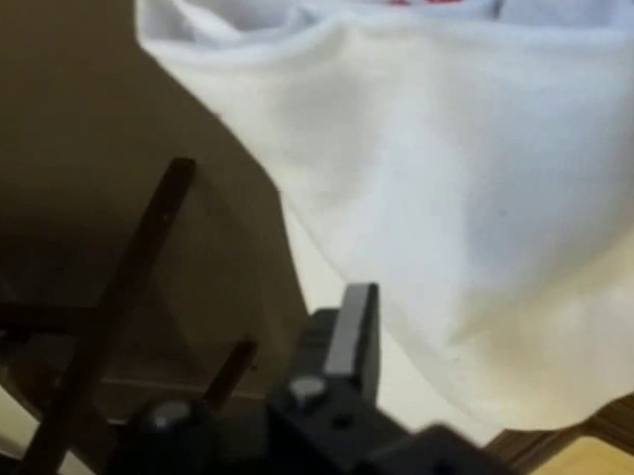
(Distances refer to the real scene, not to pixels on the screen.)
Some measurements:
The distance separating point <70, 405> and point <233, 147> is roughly 17.1 inches.
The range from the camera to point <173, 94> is 45.7 inches.
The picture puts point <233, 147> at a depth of 46.9 inches.
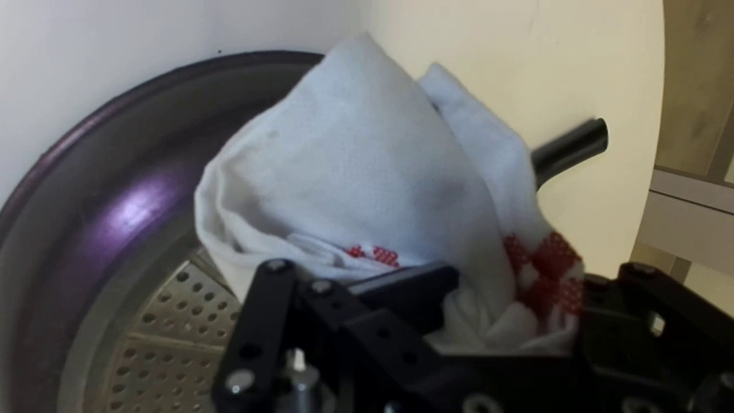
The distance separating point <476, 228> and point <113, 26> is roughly 6.5 inches.
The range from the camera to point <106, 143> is 6.5 inches.
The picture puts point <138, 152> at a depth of 6.7 inches.
